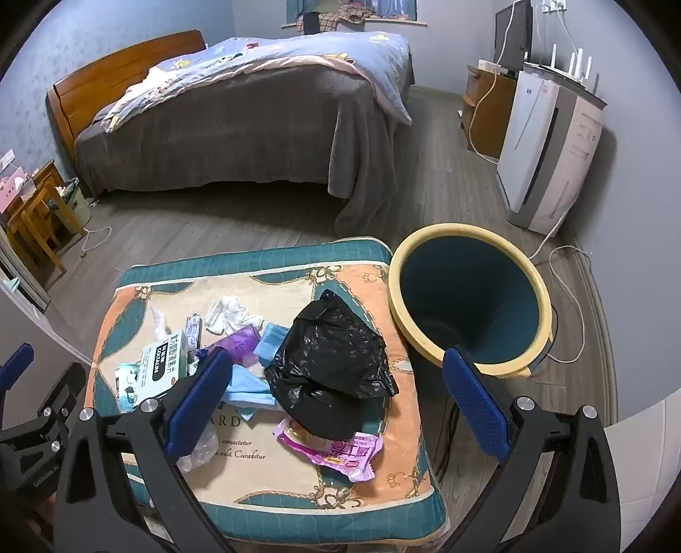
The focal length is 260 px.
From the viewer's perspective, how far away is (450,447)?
40.3 cm

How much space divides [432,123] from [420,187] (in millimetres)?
958

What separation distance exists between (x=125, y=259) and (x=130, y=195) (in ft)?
1.962

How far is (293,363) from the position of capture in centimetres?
22.7

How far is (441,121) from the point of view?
153.2 cm

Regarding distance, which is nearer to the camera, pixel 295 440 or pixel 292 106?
pixel 295 440

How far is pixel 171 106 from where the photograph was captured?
0.640 meters

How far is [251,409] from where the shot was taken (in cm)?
25.8

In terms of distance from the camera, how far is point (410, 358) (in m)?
0.311

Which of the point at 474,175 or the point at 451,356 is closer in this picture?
the point at 451,356

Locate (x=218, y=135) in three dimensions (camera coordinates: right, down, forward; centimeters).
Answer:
(-37.3, -45.0, 67.5)

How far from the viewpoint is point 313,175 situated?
0.685 metres

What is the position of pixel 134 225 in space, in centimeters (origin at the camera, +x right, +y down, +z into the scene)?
(-92.3, -24.2, 91.3)

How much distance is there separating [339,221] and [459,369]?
685 mm

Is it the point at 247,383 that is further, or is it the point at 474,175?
the point at 474,175

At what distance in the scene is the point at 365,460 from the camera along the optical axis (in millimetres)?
195

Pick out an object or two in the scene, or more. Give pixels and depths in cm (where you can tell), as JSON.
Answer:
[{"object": "low cushion", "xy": [273, 277], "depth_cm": 38.4}, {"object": "pale green medicine box", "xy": [164, 362], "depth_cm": 23.6}, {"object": "light blue mask", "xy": [247, 387], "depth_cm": 26.0}, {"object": "white cable", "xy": [570, 298]}, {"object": "air purifier", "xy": [549, 149]}, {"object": "pink wrapper", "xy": [332, 451], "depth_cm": 21.7}]

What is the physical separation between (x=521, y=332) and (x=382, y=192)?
0.587 meters
